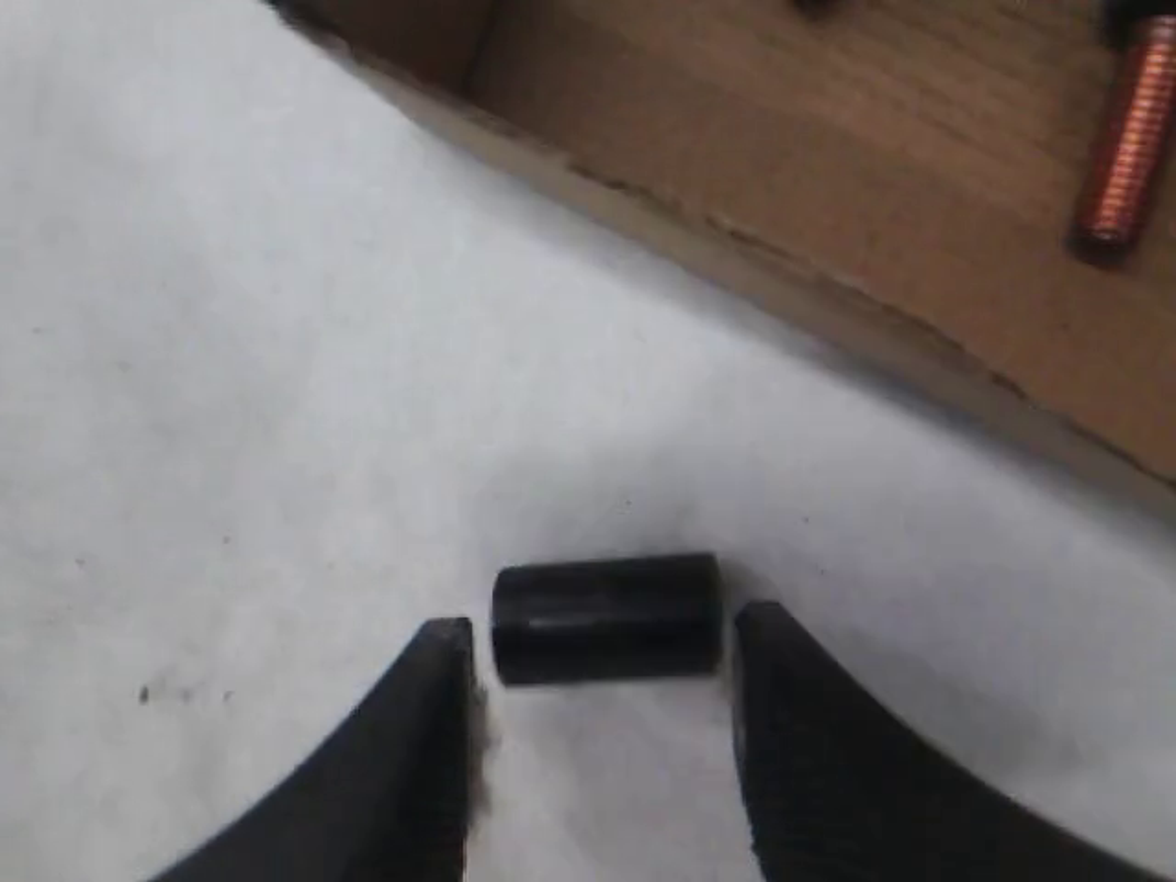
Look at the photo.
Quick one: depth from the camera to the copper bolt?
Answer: 127 millimetres
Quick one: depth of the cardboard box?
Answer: 135 millimetres
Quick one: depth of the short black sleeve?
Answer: 126 millimetres
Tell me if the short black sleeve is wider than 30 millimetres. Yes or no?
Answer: no
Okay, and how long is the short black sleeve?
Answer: 33 millimetres
